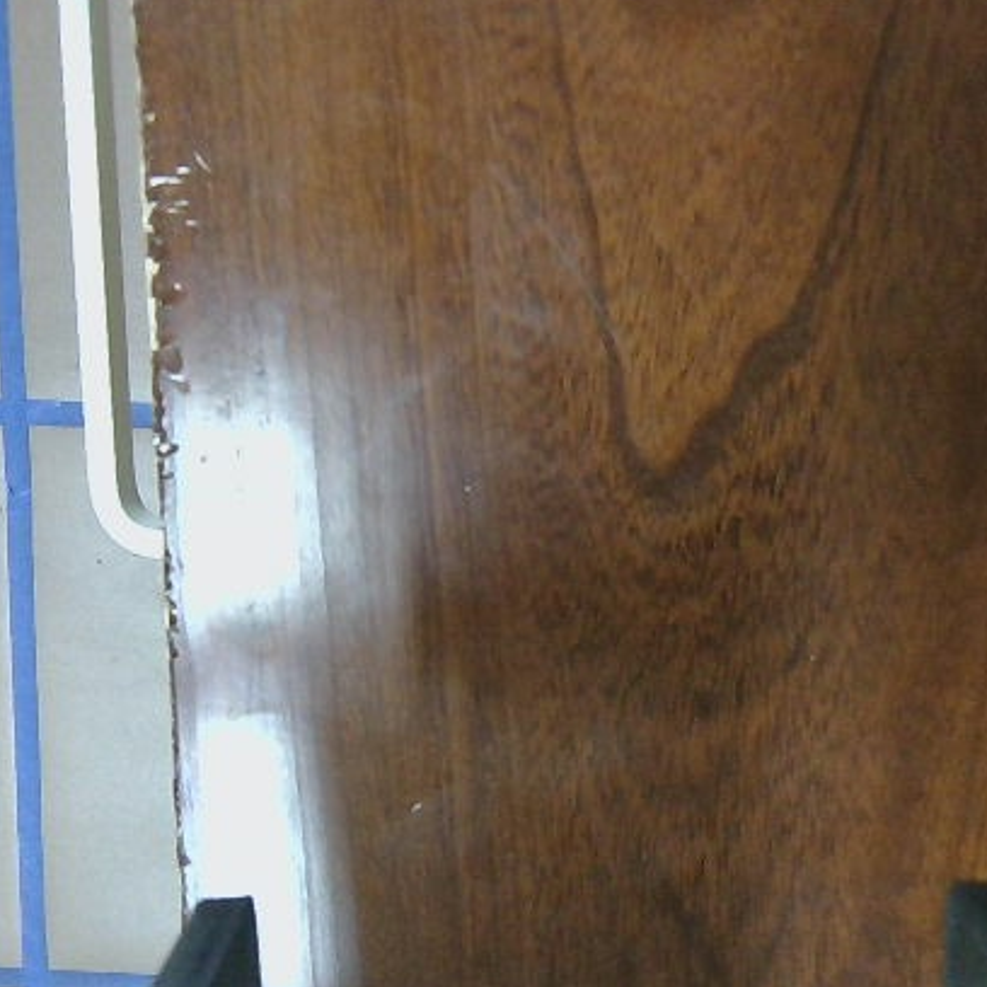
| the white handle side relative to gripper (left/right) | left |
| forward gripper travel left to the white handle | 127 millimeters |
